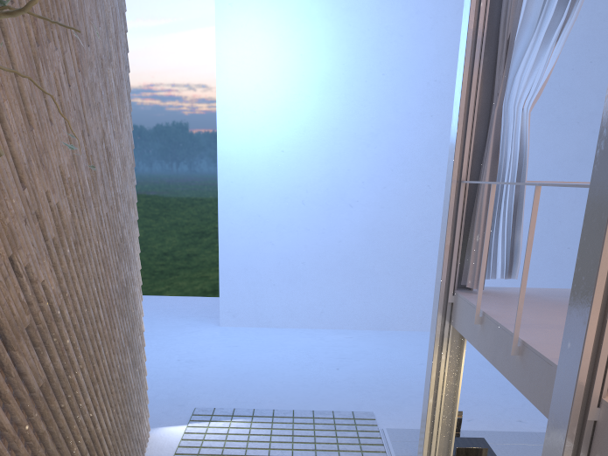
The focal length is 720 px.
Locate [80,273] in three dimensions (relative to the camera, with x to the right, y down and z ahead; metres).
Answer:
(-0.88, 0.17, 2.94)

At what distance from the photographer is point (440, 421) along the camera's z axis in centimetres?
369

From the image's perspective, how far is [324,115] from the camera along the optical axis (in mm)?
9801

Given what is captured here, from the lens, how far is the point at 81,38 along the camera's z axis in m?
3.42

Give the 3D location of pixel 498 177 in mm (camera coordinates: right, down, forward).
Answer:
(889, -202, 3631)

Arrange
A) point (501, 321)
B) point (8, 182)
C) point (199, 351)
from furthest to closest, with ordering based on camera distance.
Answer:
1. point (199, 351)
2. point (501, 321)
3. point (8, 182)

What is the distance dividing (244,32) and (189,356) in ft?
12.8

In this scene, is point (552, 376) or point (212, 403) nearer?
point (552, 376)

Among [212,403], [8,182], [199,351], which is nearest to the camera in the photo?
[8,182]

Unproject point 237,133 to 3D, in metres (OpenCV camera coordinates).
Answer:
(-0.82, -1.07, 9.80)

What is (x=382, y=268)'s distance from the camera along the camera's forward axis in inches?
390

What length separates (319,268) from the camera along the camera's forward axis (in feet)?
32.5

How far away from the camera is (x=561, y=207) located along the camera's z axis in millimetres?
9878

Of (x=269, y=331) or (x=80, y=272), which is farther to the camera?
(x=269, y=331)

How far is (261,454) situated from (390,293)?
5.13 metres

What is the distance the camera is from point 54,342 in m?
2.43

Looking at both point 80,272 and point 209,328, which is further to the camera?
point 209,328

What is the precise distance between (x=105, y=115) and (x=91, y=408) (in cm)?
165

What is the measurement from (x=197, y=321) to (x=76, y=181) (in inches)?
293

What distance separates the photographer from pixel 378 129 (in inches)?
386

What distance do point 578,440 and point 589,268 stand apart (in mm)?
427

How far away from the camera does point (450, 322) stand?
12.0 feet

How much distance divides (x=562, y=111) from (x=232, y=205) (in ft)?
13.6
